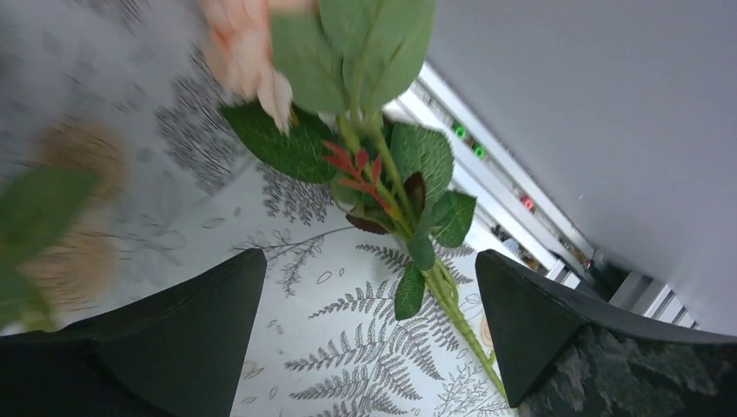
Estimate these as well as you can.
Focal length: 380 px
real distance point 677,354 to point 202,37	17.1 cm
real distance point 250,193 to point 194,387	9.2 cm
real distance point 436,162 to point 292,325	10.9 cm
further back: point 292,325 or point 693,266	point 693,266
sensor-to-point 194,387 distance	9.3 cm
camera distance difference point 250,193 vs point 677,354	11.6 cm
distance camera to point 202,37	14.7 cm
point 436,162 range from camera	18.4 cm
